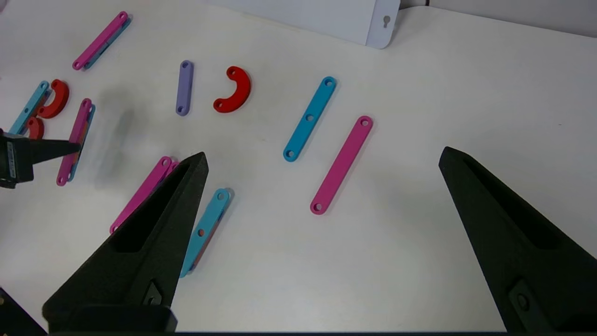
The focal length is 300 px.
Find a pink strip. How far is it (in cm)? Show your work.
Position in the image: (355, 140)
Opposite edges: (315, 214), (368, 117)
Apparent span = sqrt((368 - 315)**2 + (214 - 117)**2) = 111 px
True span ~ 13.1 cm
Distance = focal length * true span / apparent span = 300 * 13.1 / 111 = 35.4 cm
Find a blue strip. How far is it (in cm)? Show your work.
Position in the image: (305, 126)
Opposite edges: (287, 160), (332, 77)
Apparent span = sqrt((332 - 287)**2 + (160 - 77)**2) = 94 px
True span ~ 12.1 cm
Distance = focal length * true span / apparent span = 300 * 12.1 / 94 = 38.6 cm
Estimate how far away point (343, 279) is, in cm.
32.6
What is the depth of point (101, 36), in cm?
51.4
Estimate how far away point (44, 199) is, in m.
0.472
